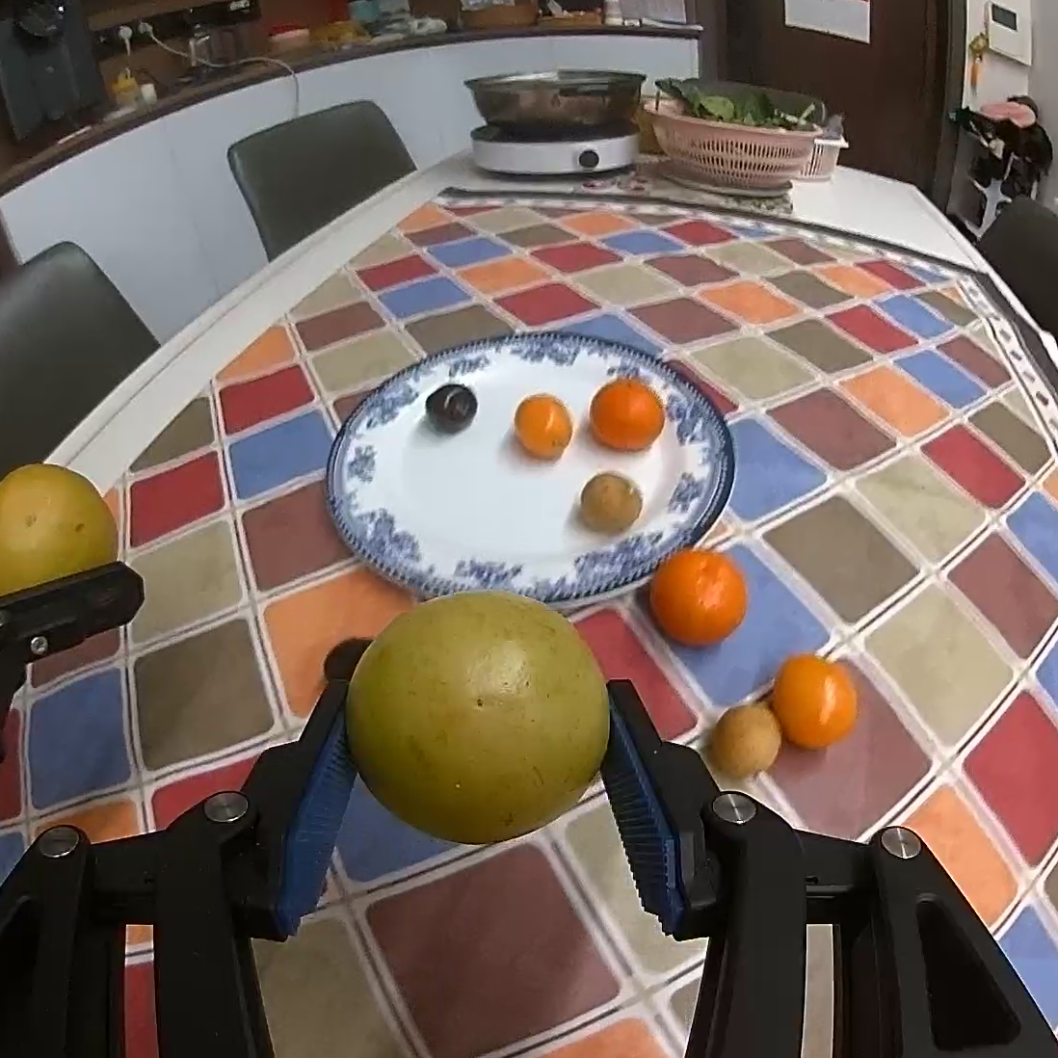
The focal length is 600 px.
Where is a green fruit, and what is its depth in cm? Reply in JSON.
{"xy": [477, 703], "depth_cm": 9.3}
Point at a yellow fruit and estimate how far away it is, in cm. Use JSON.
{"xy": [43, 525], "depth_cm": 12.4}
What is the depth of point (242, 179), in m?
0.720
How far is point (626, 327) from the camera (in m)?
0.406
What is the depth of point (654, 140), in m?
0.702
